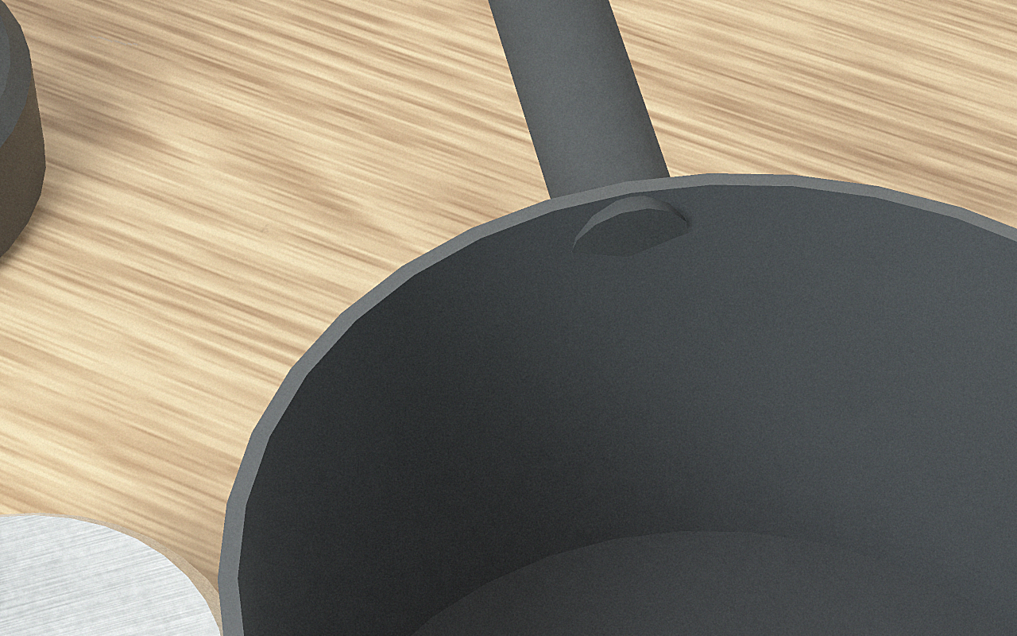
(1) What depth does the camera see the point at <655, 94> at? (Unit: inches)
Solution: 24 inches.
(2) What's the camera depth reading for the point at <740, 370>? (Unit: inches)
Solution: 18 inches.
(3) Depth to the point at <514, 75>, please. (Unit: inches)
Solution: 18 inches.
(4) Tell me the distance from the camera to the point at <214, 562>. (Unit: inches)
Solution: 20 inches.
